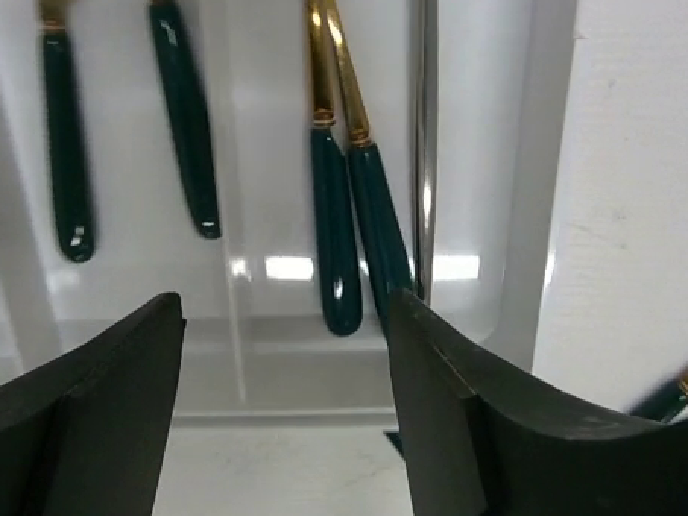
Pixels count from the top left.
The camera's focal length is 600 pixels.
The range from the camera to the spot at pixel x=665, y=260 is 9.5 inches.
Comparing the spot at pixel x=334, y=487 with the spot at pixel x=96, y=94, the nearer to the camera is the spot at pixel x=96, y=94.
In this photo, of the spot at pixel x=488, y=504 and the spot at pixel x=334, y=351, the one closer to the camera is the spot at pixel x=488, y=504.
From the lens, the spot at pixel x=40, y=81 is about 7.6 inches away.
